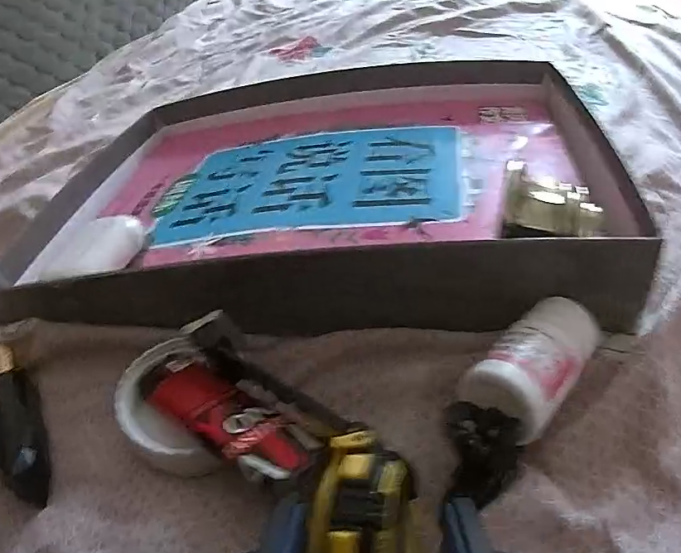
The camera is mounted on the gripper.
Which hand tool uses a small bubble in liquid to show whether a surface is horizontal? A spirit level
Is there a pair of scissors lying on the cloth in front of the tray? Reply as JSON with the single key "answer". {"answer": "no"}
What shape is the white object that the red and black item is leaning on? A round ring
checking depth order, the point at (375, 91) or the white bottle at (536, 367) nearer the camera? Going with the white bottle at (536, 367).
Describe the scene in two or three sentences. A shallow, dark-sided open tray rests on a pale pink cloth, holding a pink and blue printed item with large Chinese characters, a rounded white object and a shiny gold-coloured one. Several small things lie on the cloth in front of it, among them a white container with a pink label, a white ring and a red and black cylinder.
